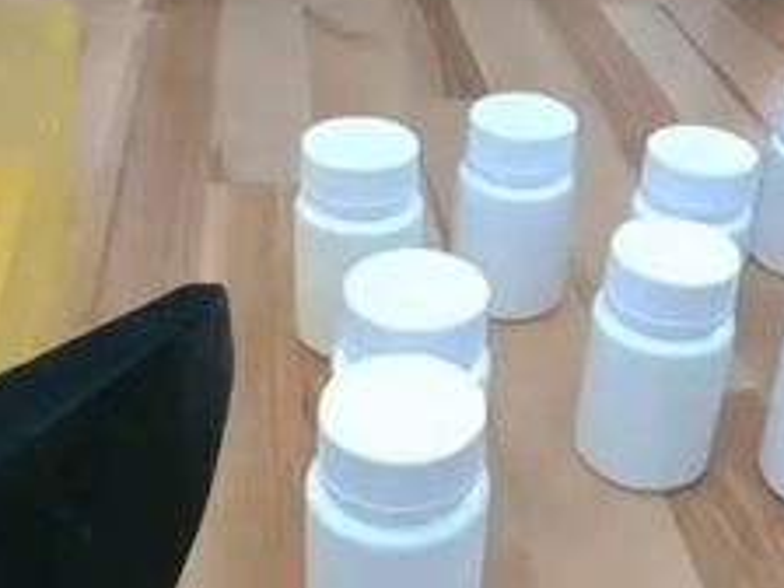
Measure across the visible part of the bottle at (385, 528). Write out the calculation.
True size ≈ 3.8 cm
Edge pixels: (306, 528), (484, 528)
Size in pixels = 484 - 306 = 178 px
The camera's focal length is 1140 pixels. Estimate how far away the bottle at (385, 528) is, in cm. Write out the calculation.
Depth = focal length · true size / size in pixels = 1140 · 3.8 / 178 = 24.3 cm
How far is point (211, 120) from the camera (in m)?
0.51
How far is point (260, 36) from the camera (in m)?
0.60
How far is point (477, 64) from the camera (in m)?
0.59
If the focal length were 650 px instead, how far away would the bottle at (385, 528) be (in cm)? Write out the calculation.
Depth = focal length · true size / size in pixels = 650 · 3.8 / 178 = 13.9 cm
